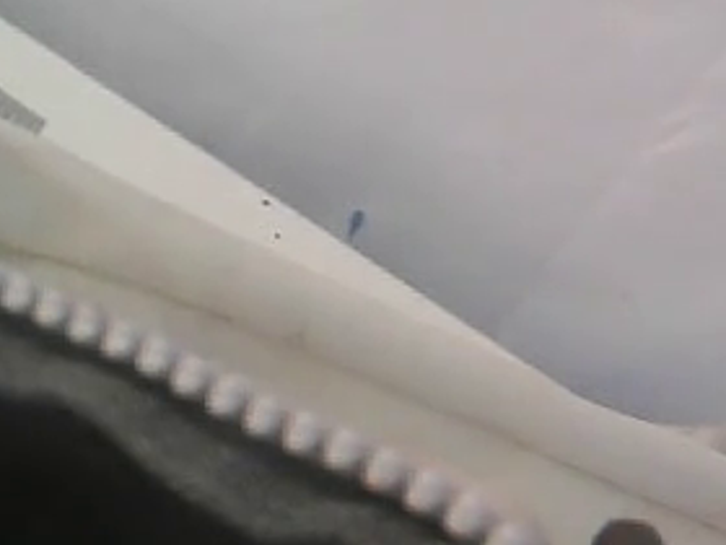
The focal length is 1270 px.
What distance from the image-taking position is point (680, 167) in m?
0.43

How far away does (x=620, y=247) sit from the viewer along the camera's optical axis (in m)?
0.46

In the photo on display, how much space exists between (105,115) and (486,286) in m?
0.16

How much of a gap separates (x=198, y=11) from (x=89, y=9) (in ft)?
0.15

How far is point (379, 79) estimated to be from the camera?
46.4 cm

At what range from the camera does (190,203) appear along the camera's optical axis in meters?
0.43

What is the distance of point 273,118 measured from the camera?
492 mm

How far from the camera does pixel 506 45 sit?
434 mm

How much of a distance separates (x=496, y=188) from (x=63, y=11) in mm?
174

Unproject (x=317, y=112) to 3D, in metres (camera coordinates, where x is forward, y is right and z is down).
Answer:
(0.483, -0.016, -0.059)

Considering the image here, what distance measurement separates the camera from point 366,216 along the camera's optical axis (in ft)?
1.64

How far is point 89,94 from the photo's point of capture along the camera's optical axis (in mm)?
441

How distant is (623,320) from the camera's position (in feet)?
1.58

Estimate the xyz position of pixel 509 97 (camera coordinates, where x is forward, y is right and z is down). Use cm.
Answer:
(44.6, 5.1, -6.1)

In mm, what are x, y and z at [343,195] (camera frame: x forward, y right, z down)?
(500, -7, -30)

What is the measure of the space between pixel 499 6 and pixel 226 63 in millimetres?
113
